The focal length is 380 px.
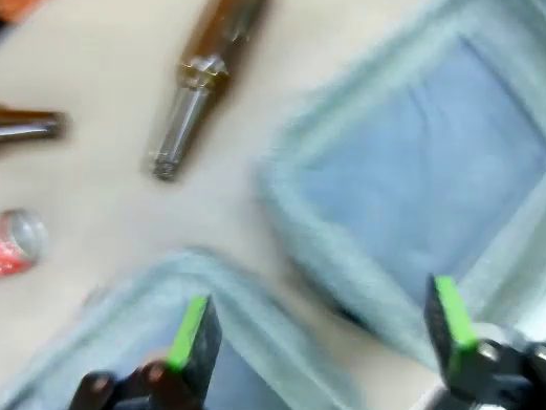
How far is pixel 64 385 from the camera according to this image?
27.5cm

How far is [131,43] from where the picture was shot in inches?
13.00

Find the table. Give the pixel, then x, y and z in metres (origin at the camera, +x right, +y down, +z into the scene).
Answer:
(103, 51), at (-0.166, -0.151, 0.328)

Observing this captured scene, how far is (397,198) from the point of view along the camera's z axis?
323mm

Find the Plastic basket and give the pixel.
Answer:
[308,215]

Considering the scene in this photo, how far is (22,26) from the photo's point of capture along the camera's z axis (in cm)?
32.9

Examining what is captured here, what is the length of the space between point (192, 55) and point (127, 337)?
0.793 ft

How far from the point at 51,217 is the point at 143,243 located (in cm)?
9.4

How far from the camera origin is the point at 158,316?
0.283 meters

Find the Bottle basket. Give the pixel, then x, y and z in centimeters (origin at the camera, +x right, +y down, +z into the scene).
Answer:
[160,278], at (-8.3, 5.5, 27.1)

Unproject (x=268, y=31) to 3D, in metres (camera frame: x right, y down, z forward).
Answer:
(-0.002, -0.164, 0.336)

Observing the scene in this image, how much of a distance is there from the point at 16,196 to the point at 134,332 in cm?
17.8

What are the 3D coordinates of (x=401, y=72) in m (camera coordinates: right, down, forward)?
(0.124, -0.124, 0.333)

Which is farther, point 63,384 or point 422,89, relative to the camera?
point 422,89

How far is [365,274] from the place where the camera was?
310 millimetres

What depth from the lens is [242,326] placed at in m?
0.265

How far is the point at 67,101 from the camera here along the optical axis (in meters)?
0.321

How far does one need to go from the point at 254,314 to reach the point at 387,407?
17.1 cm
